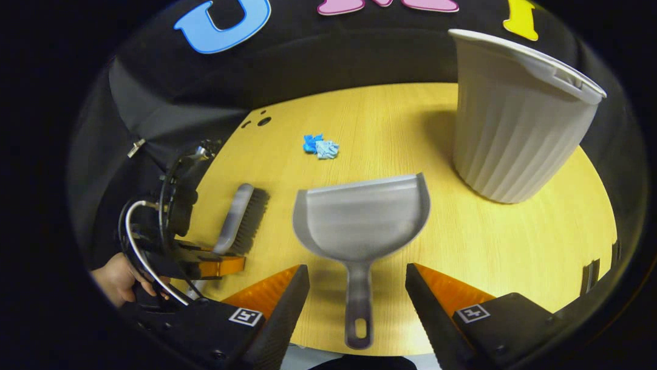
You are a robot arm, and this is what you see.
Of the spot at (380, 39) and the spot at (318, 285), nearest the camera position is the spot at (318, 285).
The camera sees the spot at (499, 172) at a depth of 17.3 cm.
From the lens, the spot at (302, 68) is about 49.8 cm away.
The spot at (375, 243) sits 24.2 cm from the camera.
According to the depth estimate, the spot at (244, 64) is 46.7 cm from the camera.
